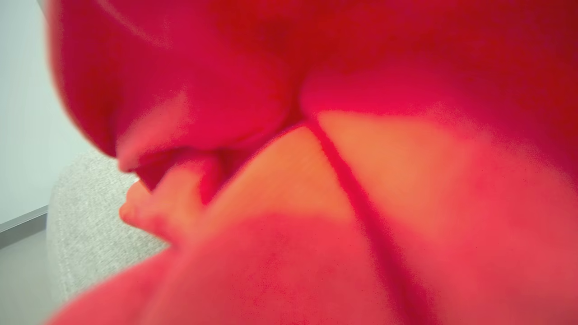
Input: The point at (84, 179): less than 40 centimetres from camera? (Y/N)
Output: Y
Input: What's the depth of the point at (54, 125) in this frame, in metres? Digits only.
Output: 0.405
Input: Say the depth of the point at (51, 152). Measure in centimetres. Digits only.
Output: 42.2
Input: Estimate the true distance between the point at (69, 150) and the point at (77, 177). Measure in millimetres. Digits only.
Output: 327
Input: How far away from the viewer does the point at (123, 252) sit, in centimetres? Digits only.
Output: 16.0
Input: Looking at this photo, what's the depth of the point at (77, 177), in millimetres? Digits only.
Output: 220
